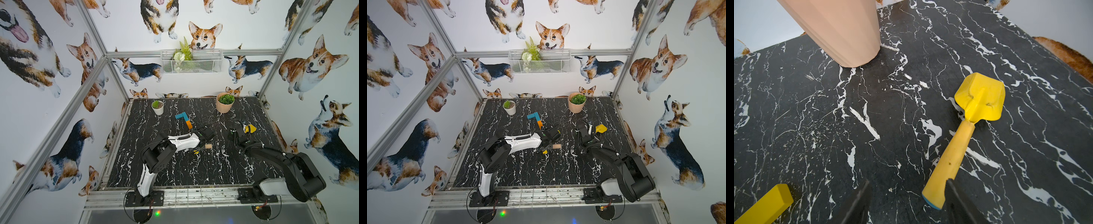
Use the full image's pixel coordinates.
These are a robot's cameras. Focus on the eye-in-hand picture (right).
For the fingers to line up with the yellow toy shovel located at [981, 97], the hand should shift ten centimetres to the right.
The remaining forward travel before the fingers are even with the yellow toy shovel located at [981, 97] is ten centimetres.
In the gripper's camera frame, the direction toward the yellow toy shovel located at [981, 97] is up.
